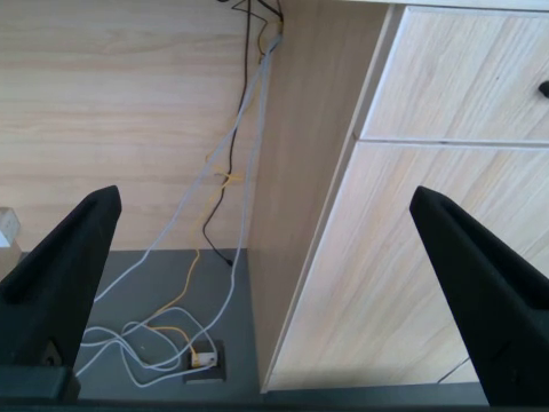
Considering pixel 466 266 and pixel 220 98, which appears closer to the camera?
pixel 466 266

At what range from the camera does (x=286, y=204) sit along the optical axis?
66.9 cm

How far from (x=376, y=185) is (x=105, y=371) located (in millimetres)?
871

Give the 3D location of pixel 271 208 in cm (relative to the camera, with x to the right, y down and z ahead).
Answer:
(-0.7, 0.8, 80.6)

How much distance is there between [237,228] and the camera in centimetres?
115.6

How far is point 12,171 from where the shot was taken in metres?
0.917

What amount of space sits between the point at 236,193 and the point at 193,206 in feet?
0.422

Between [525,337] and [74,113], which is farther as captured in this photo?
[74,113]

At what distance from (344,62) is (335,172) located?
0.373ft

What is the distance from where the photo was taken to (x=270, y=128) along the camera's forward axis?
822 millimetres

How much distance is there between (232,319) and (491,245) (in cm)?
102.4

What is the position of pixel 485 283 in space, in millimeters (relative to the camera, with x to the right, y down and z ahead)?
(51, 19, 98)

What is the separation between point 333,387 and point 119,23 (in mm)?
905

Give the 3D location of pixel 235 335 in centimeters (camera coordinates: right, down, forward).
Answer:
(-10.9, 35.7, 104.4)

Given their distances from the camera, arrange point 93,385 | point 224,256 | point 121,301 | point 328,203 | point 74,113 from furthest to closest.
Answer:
1. point 224,256
2. point 121,301
3. point 93,385
4. point 74,113
5. point 328,203

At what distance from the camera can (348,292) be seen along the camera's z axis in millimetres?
603

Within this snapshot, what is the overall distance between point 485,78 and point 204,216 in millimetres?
857

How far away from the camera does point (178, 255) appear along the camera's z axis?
1.172 m

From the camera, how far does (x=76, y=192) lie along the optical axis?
0.996 meters

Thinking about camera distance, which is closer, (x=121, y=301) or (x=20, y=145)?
(x=20, y=145)

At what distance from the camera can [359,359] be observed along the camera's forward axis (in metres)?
0.801

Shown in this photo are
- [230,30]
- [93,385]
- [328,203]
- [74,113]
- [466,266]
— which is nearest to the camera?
[466,266]

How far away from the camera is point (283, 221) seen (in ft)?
2.260
